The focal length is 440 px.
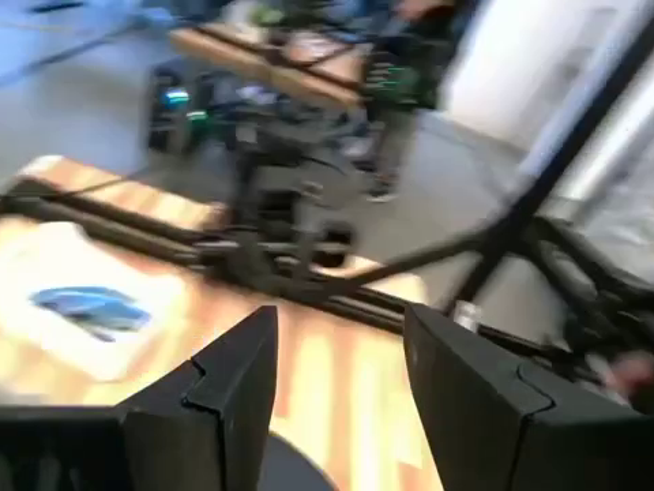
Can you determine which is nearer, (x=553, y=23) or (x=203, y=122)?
(x=203, y=122)

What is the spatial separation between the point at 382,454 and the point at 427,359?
0.536 meters

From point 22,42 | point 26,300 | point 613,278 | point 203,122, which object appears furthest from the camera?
point 22,42

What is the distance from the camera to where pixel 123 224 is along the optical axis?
710 millimetres

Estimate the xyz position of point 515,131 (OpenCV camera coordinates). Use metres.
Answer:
(1.674, -1.013, 4.011)

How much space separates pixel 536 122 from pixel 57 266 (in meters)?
4.140

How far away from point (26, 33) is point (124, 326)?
12.375 feet

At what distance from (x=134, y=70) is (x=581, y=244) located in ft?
11.403

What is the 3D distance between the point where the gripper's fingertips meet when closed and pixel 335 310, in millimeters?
642

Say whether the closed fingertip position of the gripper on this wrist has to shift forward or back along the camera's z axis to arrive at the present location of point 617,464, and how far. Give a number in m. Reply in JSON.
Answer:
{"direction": "back", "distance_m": 0.065}

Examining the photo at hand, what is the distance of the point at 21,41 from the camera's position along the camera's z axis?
3.057 meters

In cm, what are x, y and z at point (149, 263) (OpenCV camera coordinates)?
(-27.8, 2.9, 67.5)

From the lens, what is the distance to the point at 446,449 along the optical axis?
0.083 m

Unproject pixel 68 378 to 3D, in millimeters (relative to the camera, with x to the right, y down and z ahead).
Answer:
(-300, 154, 492)

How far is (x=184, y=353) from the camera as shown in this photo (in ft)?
1.889

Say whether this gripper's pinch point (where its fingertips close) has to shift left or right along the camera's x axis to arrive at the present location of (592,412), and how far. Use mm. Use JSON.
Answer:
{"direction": "right", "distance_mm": 31}

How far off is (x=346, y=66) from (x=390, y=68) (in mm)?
185

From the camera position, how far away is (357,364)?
2.208ft

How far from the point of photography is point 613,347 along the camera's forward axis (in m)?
0.740

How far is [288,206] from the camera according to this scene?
1.677ft

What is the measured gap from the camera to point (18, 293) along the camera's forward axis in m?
0.488

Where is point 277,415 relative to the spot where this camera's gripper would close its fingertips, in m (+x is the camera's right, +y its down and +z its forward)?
(-0.068, 0.195, 0.444)

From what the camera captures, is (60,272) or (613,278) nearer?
(60,272)

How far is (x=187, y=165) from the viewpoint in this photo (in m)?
2.355

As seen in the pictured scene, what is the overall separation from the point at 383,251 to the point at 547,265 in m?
1.544

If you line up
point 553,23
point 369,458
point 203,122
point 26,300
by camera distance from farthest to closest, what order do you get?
point 553,23, point 203,122, point 369,458, point 26,300

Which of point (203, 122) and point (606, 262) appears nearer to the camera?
point (606, 262)
